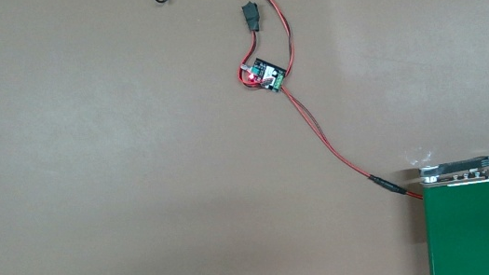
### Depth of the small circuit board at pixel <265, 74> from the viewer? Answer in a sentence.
Measured from the camera, the small circuit board at pixel <265, 74> is 53.3 centimeters away.

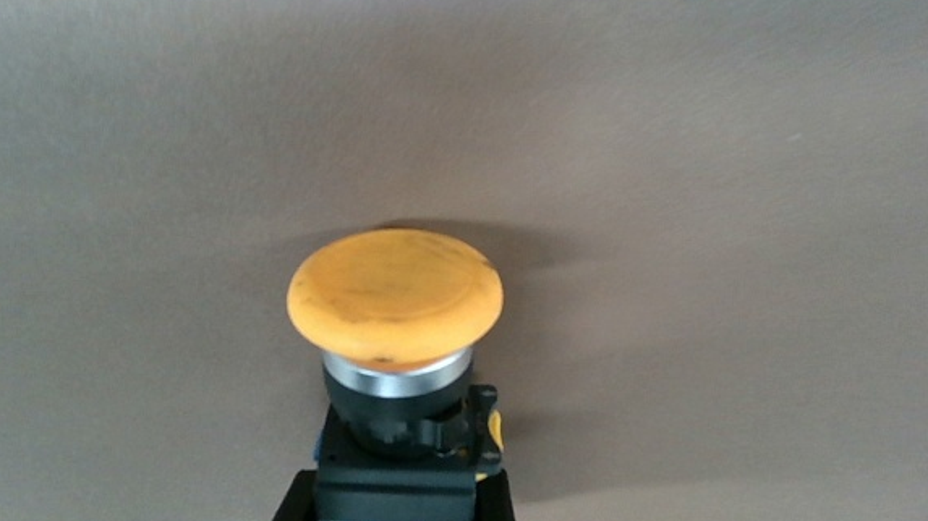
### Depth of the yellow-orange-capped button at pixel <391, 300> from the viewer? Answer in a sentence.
Measured from the camera, the yellow-orange-capped button at pixel <391, 300> is 11.3 centimeters away.

